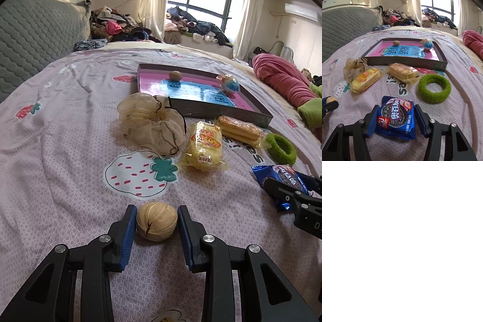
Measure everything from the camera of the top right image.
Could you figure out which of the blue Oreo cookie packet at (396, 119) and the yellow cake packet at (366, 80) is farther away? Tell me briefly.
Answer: It would be the yellow cake packet.
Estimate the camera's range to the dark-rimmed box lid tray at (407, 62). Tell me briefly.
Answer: The camera is 22.8 centimetres from the dark-rimmed box lid tray at (407, 62).
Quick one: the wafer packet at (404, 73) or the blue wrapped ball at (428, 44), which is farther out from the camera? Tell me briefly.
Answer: I'd go with the blue wrapped ball.
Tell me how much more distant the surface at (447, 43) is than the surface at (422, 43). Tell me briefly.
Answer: It's 13.4 centimetres deeper.
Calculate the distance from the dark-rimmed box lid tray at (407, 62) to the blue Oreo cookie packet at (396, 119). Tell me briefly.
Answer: About 17.7 centimetres, straight-line.
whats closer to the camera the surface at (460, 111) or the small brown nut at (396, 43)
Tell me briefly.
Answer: Pretty sure it's the surface at (460, 111).
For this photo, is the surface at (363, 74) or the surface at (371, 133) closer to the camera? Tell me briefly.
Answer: It's the surface at (371, 133).
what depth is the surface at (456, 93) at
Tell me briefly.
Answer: About 15.0 centimetres from the camera.
